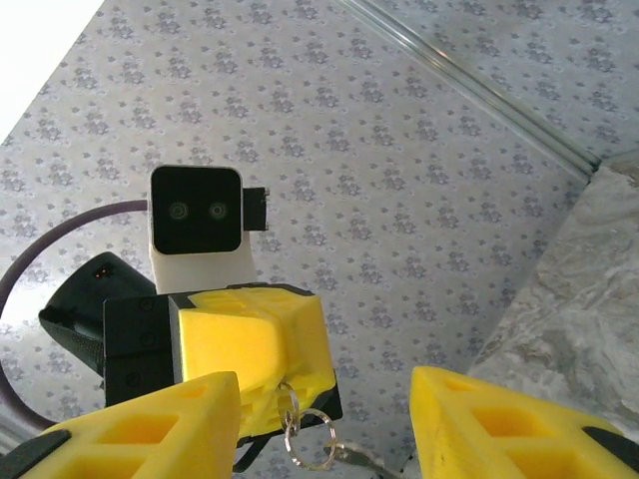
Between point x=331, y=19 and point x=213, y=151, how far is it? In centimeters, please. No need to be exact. ~34 cm
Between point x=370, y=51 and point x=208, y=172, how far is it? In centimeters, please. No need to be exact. ~68 cm
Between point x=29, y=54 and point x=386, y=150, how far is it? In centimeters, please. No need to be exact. ~69 cm
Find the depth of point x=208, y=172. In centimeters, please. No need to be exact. ~18 cm
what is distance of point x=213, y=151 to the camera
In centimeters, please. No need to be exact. ~73 cm
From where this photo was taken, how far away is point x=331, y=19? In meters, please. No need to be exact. ~0.75 m
